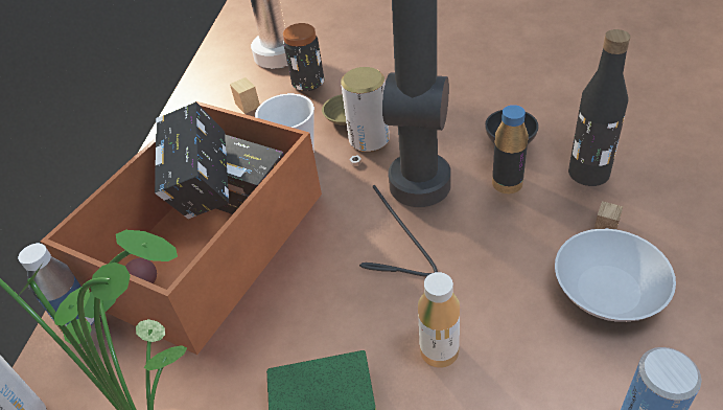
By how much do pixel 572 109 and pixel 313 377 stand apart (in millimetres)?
630

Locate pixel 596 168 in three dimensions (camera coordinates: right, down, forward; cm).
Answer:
(33.3, -5.1, 90.5)

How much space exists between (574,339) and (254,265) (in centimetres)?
41.2

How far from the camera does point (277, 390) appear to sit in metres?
0.71

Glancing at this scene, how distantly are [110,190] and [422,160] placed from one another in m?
0.42

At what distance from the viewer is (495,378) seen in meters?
0.73

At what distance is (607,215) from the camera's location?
33.46 inches

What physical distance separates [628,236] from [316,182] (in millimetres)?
433

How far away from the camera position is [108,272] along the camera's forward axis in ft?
1.33

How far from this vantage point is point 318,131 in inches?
42.39

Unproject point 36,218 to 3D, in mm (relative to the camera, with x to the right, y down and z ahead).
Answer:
(-997, 39, 2001)

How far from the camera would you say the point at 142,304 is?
0.77 metres

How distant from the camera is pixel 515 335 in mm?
770

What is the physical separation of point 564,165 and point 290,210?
0.42m

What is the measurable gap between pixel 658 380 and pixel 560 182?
416mm

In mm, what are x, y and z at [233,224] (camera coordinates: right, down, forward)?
(-155, 23, 783)

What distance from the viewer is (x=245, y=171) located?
0.87 metres

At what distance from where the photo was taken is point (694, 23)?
1.20 metres
